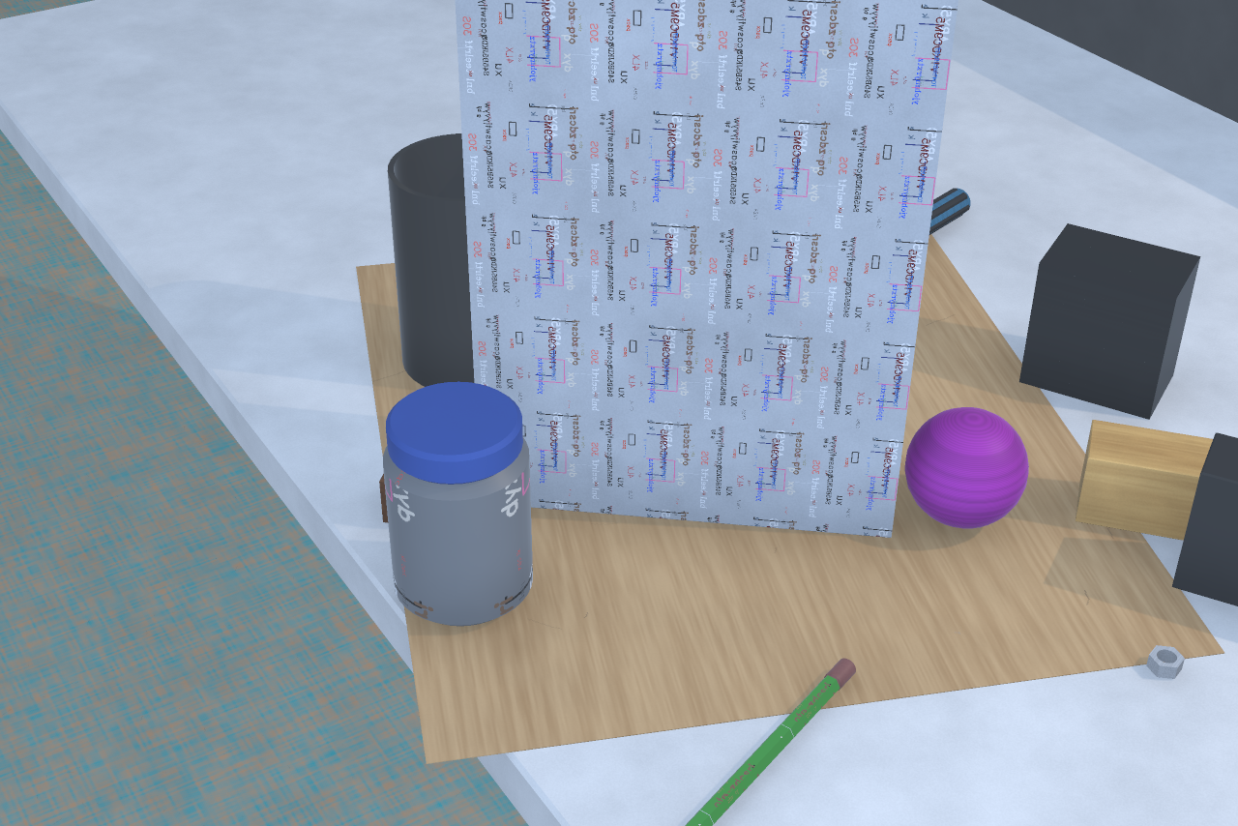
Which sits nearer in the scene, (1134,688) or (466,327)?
(1134,688)

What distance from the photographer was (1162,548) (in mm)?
804

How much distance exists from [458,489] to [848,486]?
0.627ft

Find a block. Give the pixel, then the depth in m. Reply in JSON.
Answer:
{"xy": [1107, 319], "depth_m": 0.872}

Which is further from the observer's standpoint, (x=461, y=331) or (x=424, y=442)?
(x=461, y=331)

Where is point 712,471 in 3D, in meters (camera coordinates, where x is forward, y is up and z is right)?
(0.799, -0.027, 0.043)

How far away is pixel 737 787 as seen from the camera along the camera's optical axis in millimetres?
671

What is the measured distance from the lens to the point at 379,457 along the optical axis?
859 mm

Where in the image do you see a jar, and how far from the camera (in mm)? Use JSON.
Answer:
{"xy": [458, 503], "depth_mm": 711}

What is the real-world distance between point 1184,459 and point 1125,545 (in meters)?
0.048

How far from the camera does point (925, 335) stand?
0.954 m

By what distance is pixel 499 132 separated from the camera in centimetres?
71.3

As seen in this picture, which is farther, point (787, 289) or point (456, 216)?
point (456, 216)

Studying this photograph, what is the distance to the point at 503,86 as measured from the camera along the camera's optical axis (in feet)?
2.301

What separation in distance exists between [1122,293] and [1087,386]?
0.194ft

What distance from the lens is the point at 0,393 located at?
222.0 cm

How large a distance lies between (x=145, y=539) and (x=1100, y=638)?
4.726 feet

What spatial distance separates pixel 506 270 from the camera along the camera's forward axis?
0.751 m

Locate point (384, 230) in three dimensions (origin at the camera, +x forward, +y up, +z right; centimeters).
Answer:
(104.8, 11.1, -14.2)
